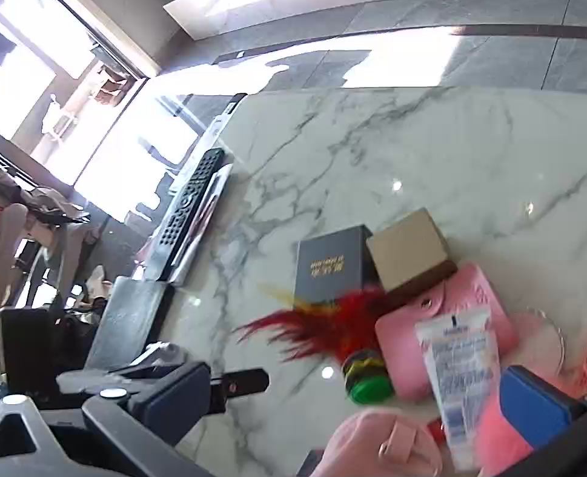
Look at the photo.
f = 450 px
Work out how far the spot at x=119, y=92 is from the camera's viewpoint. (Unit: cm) 256 cm or so.
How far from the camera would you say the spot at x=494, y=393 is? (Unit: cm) The camera is 26 cm from the spot at x=494, y=393.
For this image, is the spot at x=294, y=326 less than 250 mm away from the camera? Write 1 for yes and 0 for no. 0
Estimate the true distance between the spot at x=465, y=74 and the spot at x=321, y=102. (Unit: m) 0.67 m or so.
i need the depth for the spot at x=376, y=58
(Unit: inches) Its depth is about 52 in.
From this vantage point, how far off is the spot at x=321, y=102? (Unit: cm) Its depth is about 59 cm.
